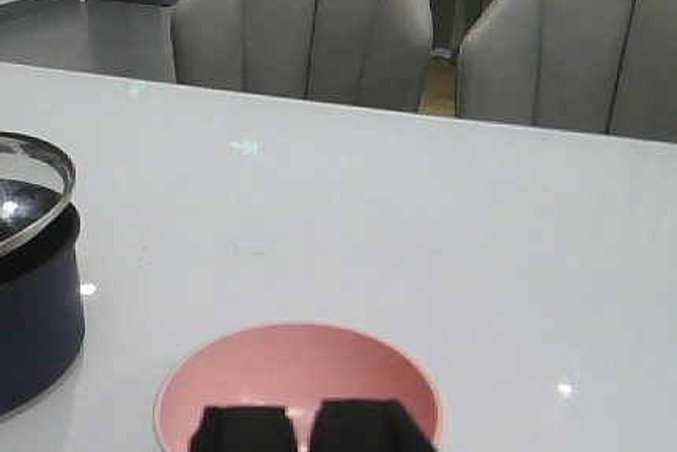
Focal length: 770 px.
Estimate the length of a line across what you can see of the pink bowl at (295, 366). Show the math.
Actual span ≈ 13.4 cm
Opposite edges: (158, 398), (429, 381)
Span in the image = sqrt((429 - 158)^2 + (398 - 381)^2) = 272 px
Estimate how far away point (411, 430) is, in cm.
10.6
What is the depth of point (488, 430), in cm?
43.8
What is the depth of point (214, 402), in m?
0.407
